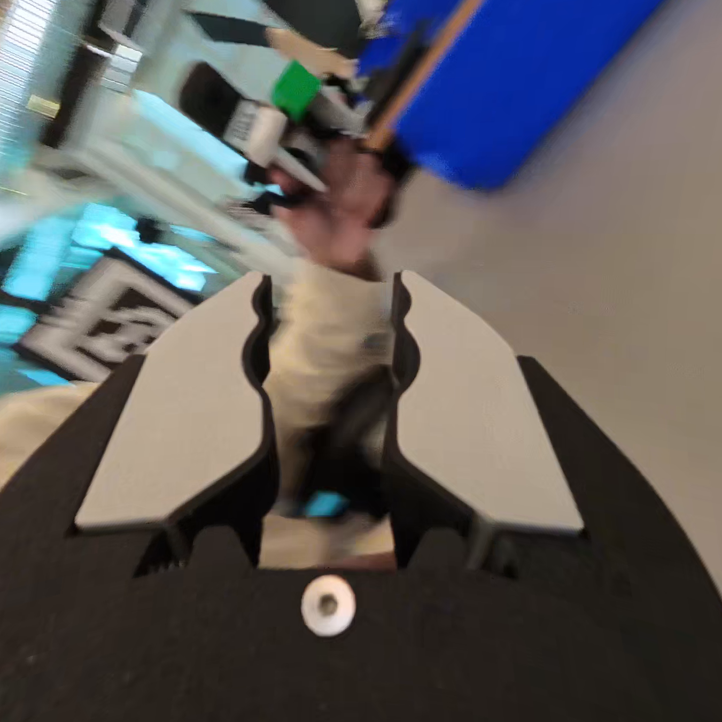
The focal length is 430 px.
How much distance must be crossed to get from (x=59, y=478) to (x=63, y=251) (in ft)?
16.18

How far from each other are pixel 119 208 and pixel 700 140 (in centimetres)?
545.6

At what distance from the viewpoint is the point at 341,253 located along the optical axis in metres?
0.39

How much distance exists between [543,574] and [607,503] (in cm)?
1.7

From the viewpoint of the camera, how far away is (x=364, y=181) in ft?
1.08

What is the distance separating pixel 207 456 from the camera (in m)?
0.07

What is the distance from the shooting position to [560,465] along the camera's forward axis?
75mm

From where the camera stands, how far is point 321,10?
3.13 m

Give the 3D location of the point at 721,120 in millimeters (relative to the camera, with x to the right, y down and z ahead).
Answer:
(202, -137, 240)

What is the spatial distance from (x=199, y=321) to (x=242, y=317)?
10mm

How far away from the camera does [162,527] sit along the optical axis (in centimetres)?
6.3

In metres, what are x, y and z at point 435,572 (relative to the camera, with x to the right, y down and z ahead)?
(0.009, 0.025, 0.057)

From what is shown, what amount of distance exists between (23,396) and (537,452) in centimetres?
48.1

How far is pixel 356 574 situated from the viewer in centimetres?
5.6

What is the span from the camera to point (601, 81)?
37.1 cm

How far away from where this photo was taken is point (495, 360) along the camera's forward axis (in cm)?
9.4

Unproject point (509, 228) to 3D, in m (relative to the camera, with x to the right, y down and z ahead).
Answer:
(0.128, -0.118, 0.372)

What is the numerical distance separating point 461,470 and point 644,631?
0.03 metres
